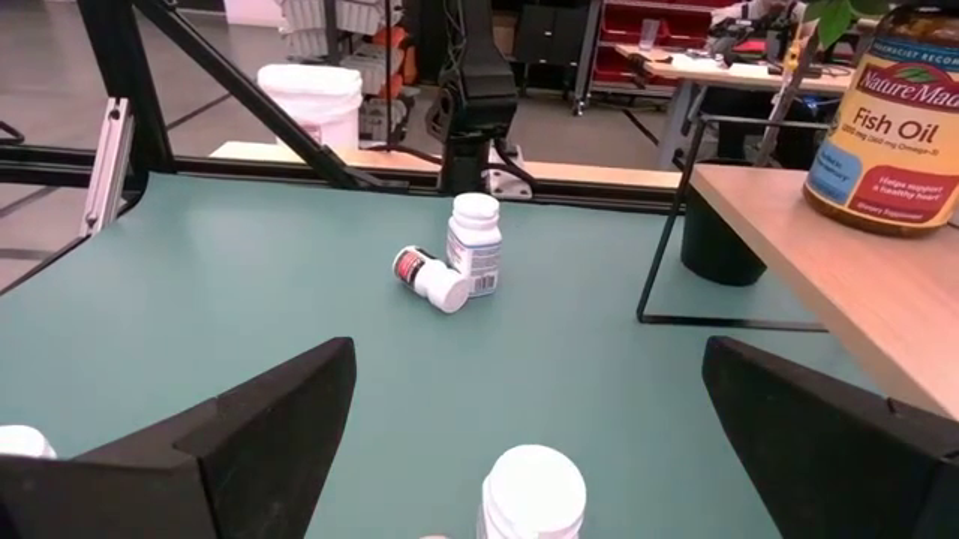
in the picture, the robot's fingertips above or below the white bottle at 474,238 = below
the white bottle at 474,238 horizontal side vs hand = left
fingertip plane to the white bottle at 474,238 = 29.2 cm
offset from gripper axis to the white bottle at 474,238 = 1.7 cm left; 6.1 cm down
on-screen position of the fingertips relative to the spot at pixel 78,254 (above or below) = below
